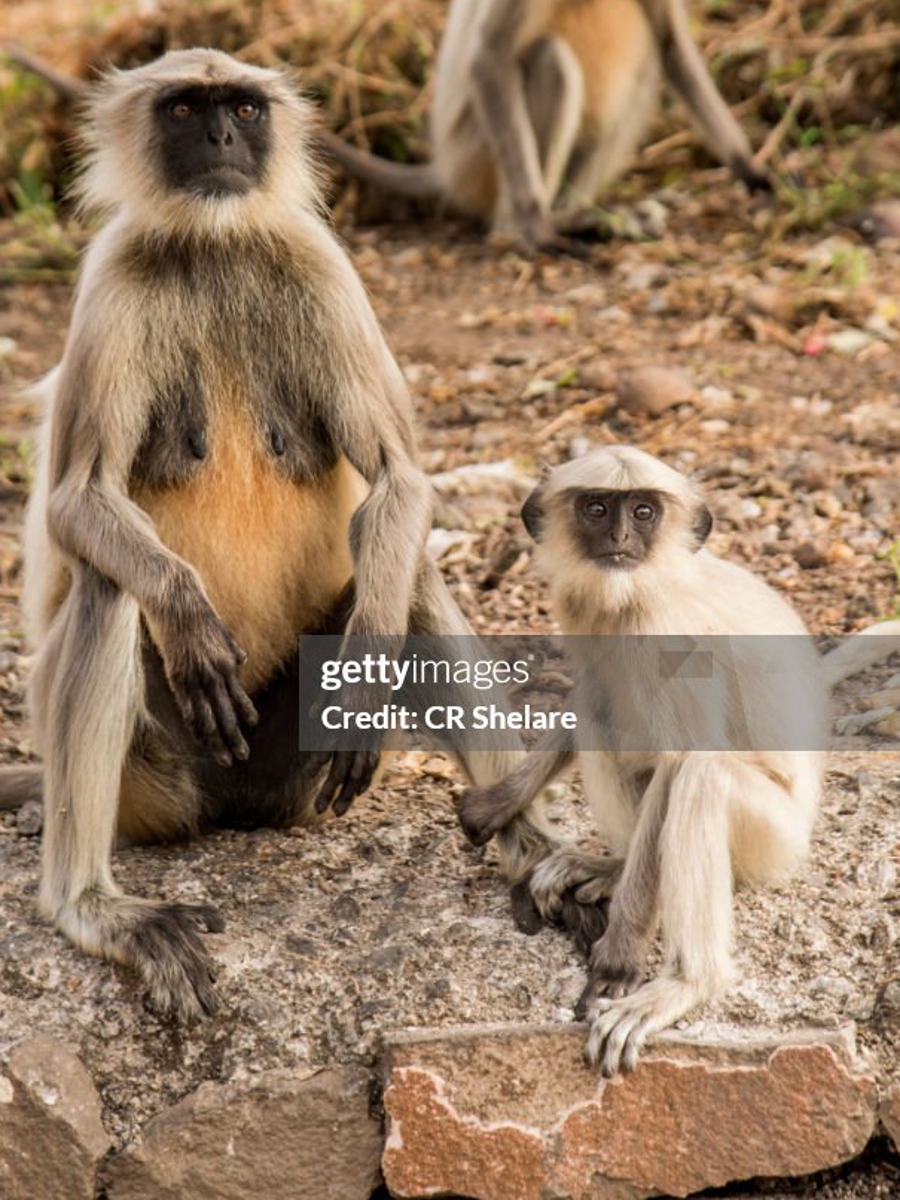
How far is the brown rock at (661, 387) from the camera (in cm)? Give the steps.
Opposite edges: (616, 392), (698, 392)
Real size ~ 22.9 cm
Size in pixels = 698 - 616 = 82 px
Focal length ~ 2010 px
Distance = focal length * real size / size in pixels = 2010 * 22.9 / 82 = 561.3 cm
